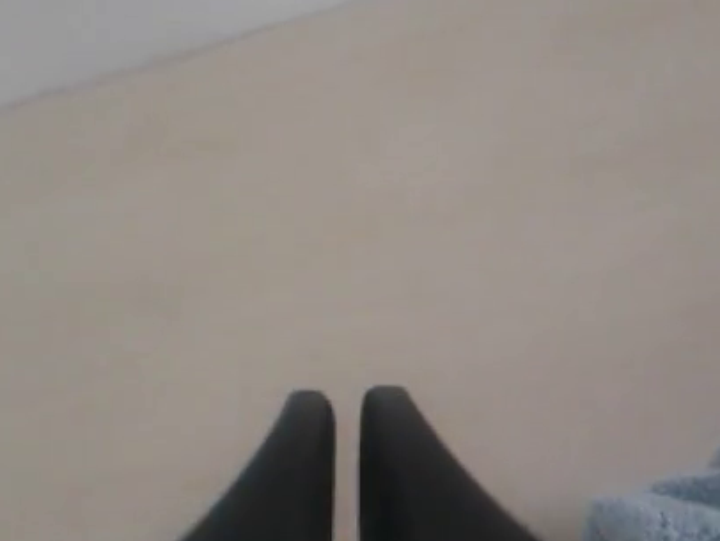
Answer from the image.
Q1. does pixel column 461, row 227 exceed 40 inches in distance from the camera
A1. nope

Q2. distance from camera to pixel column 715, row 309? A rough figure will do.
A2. 36 centimeters

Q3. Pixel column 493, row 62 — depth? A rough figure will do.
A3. 51 centimeters

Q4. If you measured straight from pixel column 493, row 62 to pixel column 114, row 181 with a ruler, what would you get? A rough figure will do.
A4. 24 centimeters

